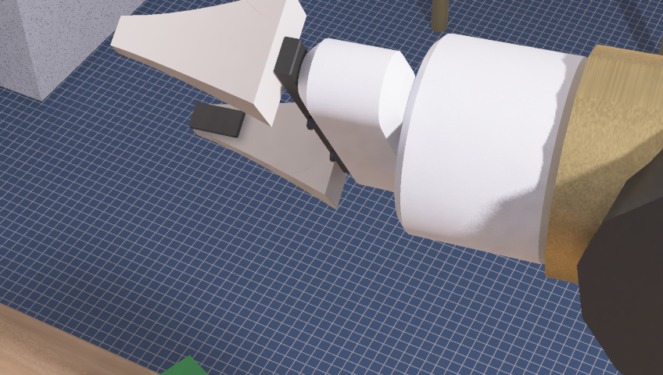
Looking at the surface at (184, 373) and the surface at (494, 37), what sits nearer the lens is the surface at (184, 373).
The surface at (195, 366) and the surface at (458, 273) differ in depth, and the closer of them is the surface at (195, 366).
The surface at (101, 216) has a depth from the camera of 175.6 cm.
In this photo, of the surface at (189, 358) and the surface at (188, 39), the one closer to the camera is the surface at (188, 39).
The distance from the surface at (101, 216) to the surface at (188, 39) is 140.2 cm.
